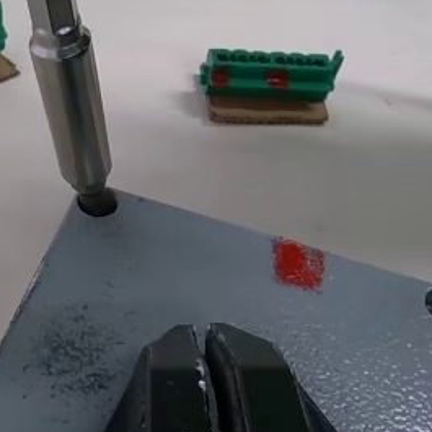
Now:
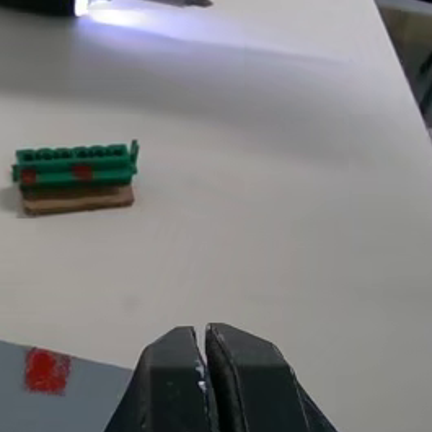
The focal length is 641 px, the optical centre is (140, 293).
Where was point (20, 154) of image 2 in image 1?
[213, 53]
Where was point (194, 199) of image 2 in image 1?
[392, 126]
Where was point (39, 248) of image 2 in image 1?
[225, 158]
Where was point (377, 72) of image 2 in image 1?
out of view
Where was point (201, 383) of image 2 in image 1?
on the gripper
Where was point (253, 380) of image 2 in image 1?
on the gripper
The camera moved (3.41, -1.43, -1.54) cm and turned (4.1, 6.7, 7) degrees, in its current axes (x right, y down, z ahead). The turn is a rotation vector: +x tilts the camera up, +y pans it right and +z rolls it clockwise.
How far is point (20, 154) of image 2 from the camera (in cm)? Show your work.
Match in image 1: (213, 53)
Lens distortion: small
Without the rotation = (213, 53) rotated by (-4.1, -6.7, -7) degrees = (111, 102)
Parallax in x = 111 - 20 = 91 px
Pixels from centre = 111 - 140 = -29 px
Depth = (focal length · move right - pixels from centre · move ahead) / parallax = (641 · 3.41 - (-29) · (-1.54)) / 91 = (2185.81 - 44.66) / 91 = 2141.15 / 91 = 23.5 cm
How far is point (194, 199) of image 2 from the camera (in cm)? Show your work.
Match in image 1: (392, 126)
Lens distortion: small
Without the rotation = (392, 126) rotated by (-4.1, -6.7, -7) degrees = (288, 156)
Parallax in x = 288 - 194 = 94 px
Pixels from centre = 288 - 140 = 148 px
Depth = (focal length · move right - pixels from centre · move ahead) / parallax = (641 · 3.41 - 148 · (-1.54)) / 94 = (2185.81 - (-227.92)) / 94 = 2413.73 / 94 = 25.7 cm
